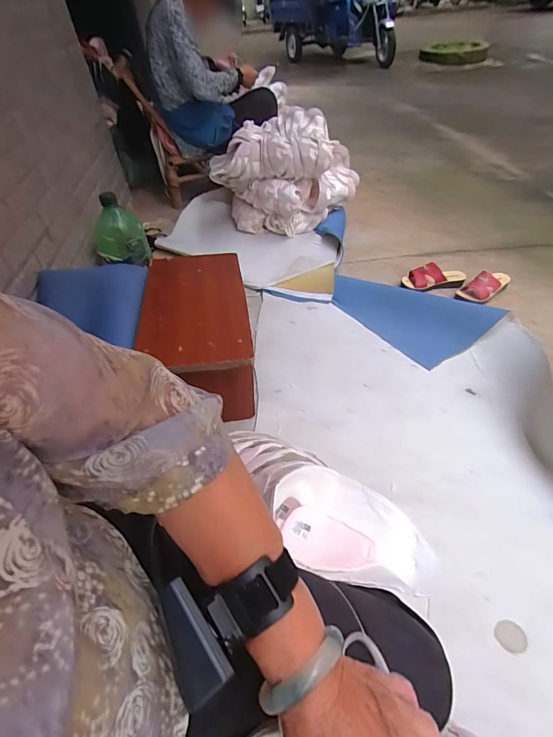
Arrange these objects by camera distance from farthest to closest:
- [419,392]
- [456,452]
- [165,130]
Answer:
1. [165,130]
2. [419,392]
3. [456,452]

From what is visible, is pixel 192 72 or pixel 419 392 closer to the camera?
pixel 419 392

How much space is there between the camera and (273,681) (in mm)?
253

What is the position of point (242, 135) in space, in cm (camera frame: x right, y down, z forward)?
(-13.1, -88.6, 148.7)

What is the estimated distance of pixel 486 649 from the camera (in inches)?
25.45

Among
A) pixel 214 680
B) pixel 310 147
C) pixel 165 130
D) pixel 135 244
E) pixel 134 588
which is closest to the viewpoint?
pixel 214 680

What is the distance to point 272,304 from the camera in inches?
52.87

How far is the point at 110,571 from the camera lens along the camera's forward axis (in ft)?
0.981

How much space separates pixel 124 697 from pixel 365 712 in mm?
148

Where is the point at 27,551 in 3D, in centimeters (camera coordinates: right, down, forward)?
(-11.5, 8.4, 18.5)

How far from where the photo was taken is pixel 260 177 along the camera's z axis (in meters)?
1.485

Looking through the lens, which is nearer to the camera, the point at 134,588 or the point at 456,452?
the point at 134,588

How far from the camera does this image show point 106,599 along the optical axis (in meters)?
0.275

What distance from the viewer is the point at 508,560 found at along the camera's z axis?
0.733m

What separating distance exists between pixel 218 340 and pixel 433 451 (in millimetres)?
546

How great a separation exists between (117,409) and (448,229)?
1.762m

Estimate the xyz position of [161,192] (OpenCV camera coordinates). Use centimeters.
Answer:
(-55.5, -85.0, 190.1)

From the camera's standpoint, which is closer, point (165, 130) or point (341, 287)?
point (341, 287)

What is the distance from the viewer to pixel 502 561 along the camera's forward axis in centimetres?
73.3

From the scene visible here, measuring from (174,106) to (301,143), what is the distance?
56.8 centimetres

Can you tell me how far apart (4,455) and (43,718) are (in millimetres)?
116

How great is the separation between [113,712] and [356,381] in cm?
90.5

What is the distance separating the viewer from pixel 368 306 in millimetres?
1291
